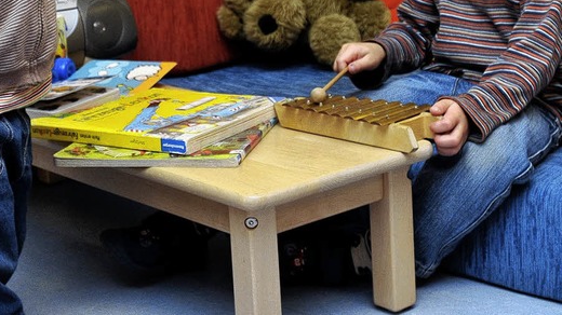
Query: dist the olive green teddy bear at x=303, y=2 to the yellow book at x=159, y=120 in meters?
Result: 0.59 m.
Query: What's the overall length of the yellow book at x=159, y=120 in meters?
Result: 0.30 m.
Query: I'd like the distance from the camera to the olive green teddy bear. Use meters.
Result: 2.53 m.
